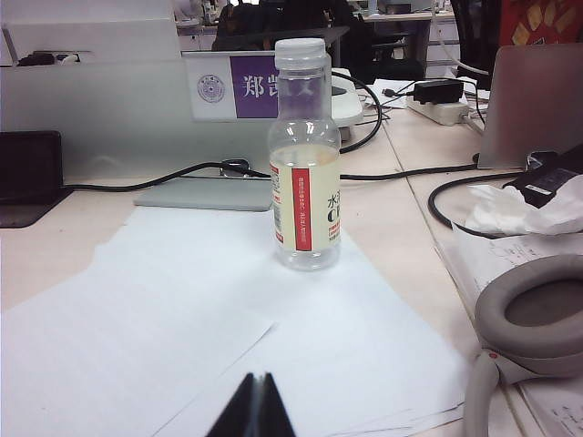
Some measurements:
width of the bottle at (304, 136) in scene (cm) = 5.9
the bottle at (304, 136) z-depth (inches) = 13.4
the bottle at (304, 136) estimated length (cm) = 20.1
